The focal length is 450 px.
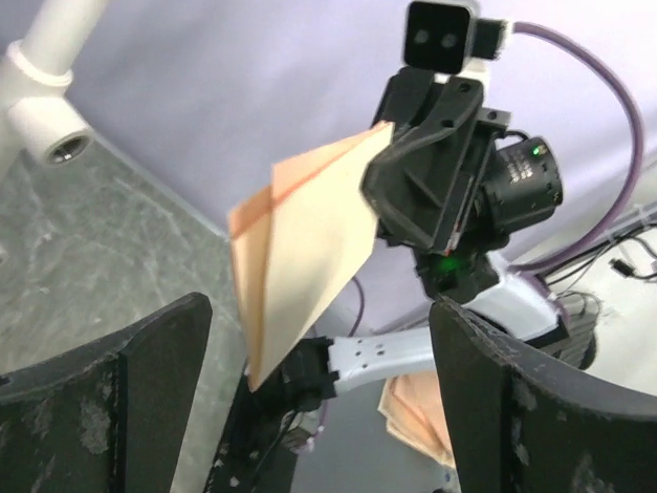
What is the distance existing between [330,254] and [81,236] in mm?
547

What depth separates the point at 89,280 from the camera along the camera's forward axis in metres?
0.58

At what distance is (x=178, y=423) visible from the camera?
121mm

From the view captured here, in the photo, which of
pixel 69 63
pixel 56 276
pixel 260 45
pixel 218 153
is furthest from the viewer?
pixel 218 153

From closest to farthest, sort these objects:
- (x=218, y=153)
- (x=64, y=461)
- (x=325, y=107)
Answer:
(x=64, y=461) → (x=325, y=107) → (x=218, y=153)

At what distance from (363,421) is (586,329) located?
47.1 centimetres

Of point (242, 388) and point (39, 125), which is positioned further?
point (242, 388)

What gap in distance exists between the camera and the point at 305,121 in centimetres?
70.3

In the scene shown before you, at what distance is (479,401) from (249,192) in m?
0.73

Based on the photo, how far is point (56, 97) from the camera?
273 mm

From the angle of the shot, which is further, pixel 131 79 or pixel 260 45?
pixel 131 79

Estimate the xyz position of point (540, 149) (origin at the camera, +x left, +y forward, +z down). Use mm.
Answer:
(-152, 322, -70)

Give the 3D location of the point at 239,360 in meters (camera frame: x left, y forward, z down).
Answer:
(0.135, 0.686, 0.172)

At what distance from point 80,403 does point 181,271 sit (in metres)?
0.65

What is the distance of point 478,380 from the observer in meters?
0.10

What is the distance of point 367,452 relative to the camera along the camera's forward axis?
77.9 cm

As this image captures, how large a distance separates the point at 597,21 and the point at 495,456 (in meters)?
0.71

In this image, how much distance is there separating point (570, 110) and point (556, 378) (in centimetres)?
72.6

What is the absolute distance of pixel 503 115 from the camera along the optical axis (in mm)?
268

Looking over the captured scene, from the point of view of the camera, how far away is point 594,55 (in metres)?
0.63

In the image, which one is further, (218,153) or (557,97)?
(218,153)

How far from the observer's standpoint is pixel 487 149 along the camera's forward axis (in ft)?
0.90

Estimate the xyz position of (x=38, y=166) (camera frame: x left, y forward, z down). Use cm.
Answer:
(38.9, 60.9, -10.7)
